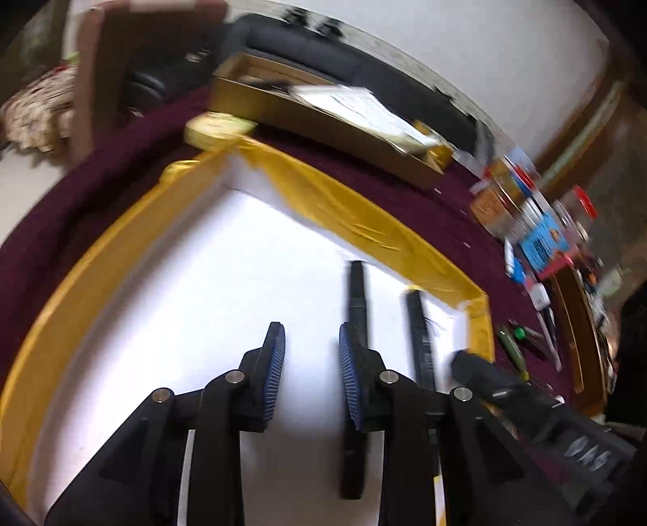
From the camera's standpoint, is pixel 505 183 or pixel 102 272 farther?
pixel 505 183

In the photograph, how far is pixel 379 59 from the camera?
1023 mm

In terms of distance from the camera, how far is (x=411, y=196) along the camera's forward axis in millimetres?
292

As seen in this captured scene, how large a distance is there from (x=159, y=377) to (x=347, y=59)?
143.5cm

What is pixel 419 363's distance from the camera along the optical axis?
0.466 ft

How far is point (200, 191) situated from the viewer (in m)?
0.139

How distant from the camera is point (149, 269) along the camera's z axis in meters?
0.112

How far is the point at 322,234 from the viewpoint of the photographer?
0.574 ft

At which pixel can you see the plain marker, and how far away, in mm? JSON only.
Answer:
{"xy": [358, 308], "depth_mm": 146}

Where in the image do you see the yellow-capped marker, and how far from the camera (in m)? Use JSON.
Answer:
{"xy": [421, 336], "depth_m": 0.153}

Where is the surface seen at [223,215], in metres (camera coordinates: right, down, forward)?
(-0.057, -0.033, 0.151)

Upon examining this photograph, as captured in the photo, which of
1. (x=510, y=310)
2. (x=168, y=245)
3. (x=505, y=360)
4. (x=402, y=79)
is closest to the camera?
(x=168, y=245)

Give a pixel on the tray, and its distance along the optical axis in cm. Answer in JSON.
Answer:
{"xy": [364, 227], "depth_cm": 16.8}

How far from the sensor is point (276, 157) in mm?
150

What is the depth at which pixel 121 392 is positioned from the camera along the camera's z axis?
0.077 meters

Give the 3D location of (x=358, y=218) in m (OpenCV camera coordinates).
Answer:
(0.032, -0.032, 0.165)

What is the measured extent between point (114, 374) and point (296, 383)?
0.091 m

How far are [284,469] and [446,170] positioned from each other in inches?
22.08

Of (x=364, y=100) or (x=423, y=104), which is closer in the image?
(x=364, y=100)

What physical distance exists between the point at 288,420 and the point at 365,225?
130 millimetres
